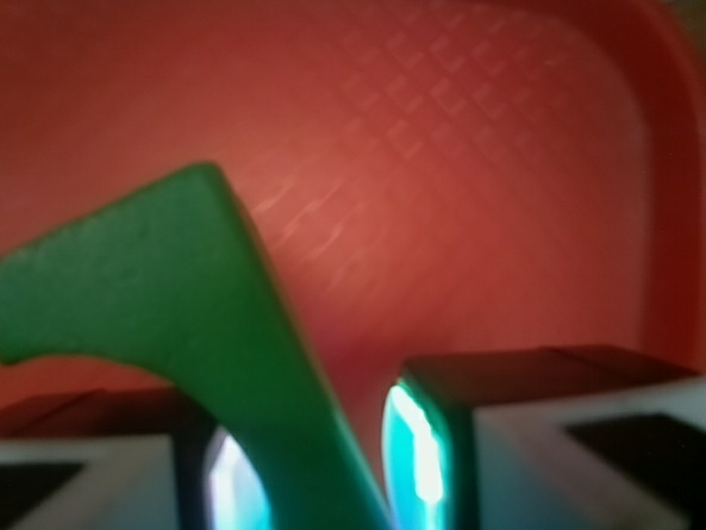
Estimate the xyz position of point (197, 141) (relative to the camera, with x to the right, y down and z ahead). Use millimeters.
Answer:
(-41, -32, 100)

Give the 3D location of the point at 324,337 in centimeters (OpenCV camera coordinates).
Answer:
(-0.8, 1.9, 10.5)

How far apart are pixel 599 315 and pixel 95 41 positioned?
0.162 m

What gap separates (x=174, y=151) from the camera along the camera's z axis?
99mm

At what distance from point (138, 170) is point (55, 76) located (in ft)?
0.110

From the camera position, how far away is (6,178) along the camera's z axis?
90 mm

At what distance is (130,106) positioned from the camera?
9.6cm

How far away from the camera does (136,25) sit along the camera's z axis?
0.096 metres

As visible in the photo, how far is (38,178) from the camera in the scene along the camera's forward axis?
0.092 m

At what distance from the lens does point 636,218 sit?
0.122 meters

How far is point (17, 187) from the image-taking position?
0.297ft

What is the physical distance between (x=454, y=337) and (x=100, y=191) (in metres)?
0.103

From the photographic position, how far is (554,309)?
11.7cm

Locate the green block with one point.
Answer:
(188, 291)

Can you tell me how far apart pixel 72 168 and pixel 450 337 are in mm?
111
